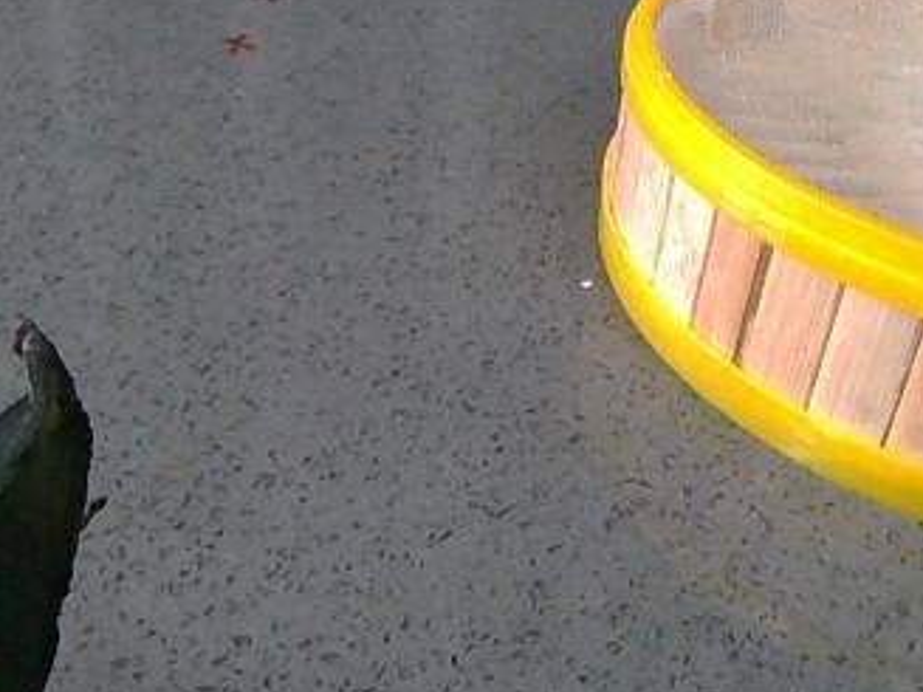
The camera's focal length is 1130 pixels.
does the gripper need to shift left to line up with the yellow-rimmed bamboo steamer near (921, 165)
No
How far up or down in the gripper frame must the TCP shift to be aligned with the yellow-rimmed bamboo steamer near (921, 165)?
Down 3.6 inches
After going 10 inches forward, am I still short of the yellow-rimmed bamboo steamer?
No
